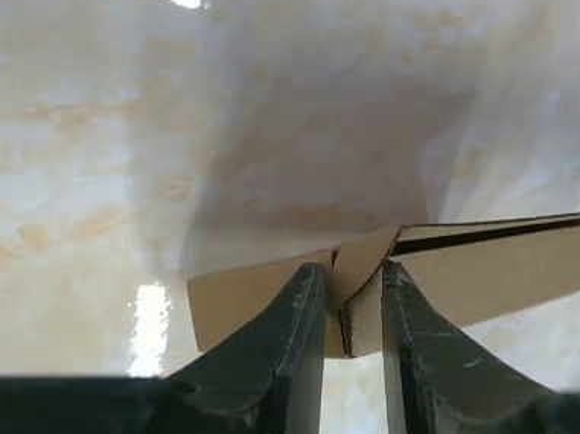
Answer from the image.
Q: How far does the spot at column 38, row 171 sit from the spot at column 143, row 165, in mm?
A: about 31 millimeters
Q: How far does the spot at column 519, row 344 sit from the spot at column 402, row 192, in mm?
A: about 205 millimeters
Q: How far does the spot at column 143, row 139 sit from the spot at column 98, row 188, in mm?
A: about 21 millimeters
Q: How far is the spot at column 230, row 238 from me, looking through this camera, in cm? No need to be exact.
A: about 23 centimeters
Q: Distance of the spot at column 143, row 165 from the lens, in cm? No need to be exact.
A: about 20 centimeters
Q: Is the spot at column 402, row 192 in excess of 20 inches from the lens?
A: no
